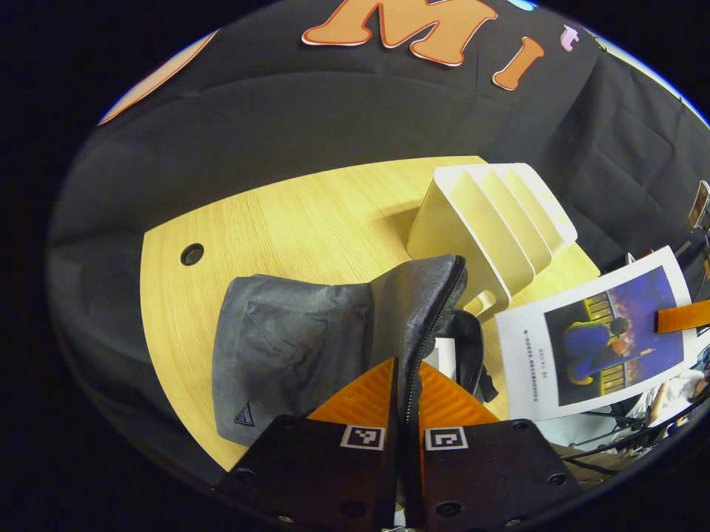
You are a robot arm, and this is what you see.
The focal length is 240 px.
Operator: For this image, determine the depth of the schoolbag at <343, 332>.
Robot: 32.3 cm
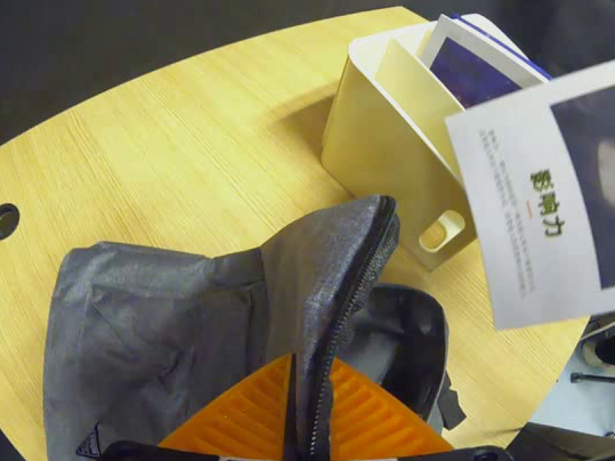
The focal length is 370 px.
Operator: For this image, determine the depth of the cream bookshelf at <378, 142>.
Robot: 37.0 cm
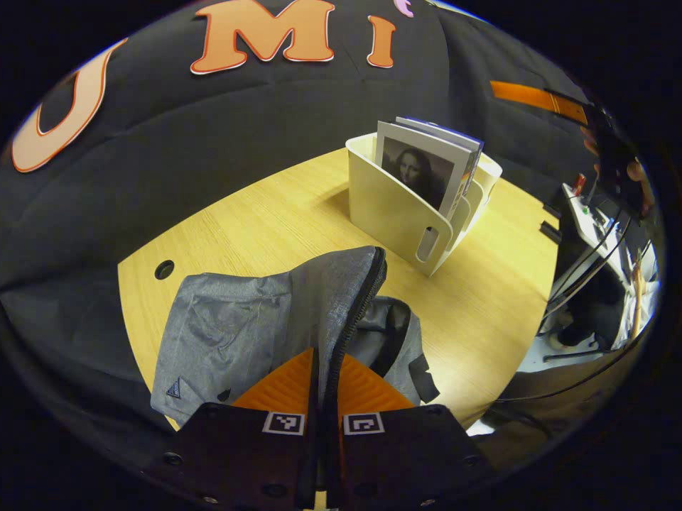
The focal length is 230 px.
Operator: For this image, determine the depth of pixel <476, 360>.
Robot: 28.8 cm
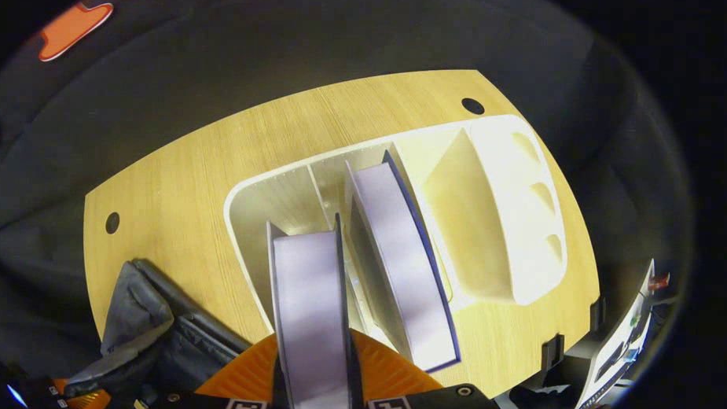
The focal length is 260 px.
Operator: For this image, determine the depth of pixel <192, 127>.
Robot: 42.2 cm
